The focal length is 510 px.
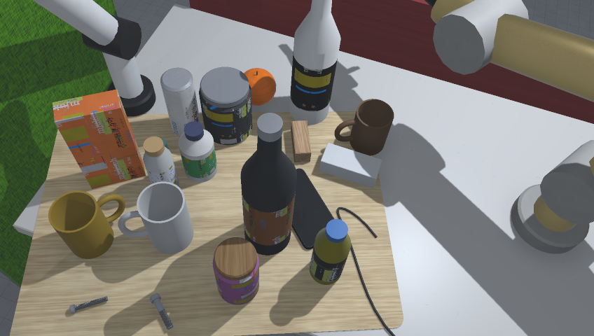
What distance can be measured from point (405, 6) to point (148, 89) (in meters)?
0.54

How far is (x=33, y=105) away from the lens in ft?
3.46

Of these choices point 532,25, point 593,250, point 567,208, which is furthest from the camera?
point 593,250

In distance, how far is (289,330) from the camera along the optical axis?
2.490 ft

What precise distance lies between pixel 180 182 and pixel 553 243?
630 millimetres

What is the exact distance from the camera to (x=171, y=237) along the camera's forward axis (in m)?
0.77

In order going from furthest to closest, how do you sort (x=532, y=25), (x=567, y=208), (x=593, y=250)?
(x=593, y=250) > (x=567, y=208) > (x=532, y=25)

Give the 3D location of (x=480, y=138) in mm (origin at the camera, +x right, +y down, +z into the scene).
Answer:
(351, -56, 975)

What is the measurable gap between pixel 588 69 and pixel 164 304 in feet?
2.17

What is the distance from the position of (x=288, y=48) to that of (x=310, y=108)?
0.21 m

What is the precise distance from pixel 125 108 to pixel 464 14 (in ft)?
1.96

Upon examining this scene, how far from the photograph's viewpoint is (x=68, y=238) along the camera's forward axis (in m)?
0.74

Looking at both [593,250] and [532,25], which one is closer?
[532,25]

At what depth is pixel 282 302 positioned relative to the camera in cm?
78.1

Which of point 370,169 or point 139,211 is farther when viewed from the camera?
point 370,169

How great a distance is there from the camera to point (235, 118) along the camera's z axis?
0.86 m

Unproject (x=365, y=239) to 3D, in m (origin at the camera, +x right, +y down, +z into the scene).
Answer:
(0.115, 0.119, 0.846)

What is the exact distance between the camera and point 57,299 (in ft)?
2.51

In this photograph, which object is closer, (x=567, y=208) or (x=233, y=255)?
(x=233, y=255)

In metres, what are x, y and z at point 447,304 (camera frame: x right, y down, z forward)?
(0.236, 0.213, 0.796)

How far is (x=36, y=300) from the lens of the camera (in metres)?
0.76

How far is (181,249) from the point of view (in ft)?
2.67

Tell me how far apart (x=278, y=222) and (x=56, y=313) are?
35.8cm
